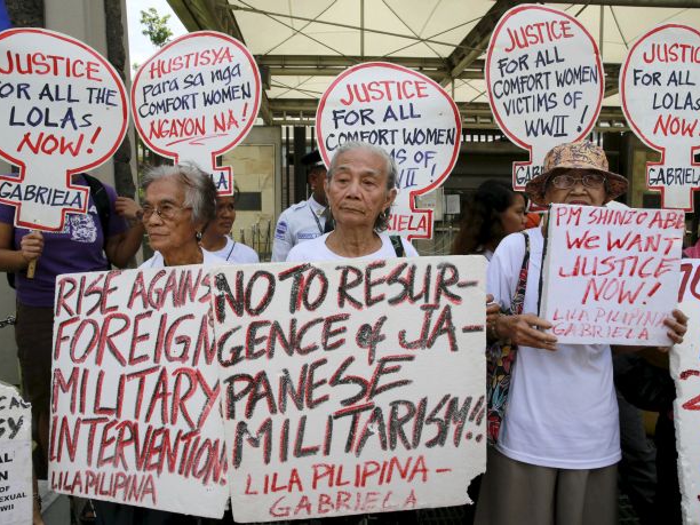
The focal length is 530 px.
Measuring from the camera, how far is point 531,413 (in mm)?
1772

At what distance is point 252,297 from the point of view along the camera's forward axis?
59.5 inches

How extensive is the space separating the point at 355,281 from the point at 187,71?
1.66 m

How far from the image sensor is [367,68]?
264 cm

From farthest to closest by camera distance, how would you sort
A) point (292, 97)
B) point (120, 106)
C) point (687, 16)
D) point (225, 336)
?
point (292, 97)
point (687, 16)
point (120, 106)
point (225, 336)

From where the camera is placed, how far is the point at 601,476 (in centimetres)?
179

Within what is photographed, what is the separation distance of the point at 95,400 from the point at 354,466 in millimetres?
809

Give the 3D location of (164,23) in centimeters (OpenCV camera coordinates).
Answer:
(-688, -885, 1939)

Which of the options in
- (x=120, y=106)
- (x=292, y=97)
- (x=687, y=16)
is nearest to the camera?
(x=120, y=106)

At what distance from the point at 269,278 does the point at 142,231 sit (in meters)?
1.50

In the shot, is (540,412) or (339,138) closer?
(540,412)

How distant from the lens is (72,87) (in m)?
2.30

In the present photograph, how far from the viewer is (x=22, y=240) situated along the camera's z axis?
228 centimetres

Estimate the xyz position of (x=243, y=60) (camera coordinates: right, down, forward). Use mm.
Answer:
(-525, -992, 2571)

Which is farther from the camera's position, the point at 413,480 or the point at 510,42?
the point at 510,42

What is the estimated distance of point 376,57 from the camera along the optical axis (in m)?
9.23

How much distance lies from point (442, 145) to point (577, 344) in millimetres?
1268

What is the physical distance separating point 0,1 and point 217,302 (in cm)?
324

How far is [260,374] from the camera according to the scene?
1.51 m

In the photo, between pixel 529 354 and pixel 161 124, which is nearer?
pixel 529 354

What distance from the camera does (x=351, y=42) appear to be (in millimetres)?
8618

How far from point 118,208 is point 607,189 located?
2.33m

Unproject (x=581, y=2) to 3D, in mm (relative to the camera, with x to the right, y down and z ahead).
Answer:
(2842, -3188, 6469)
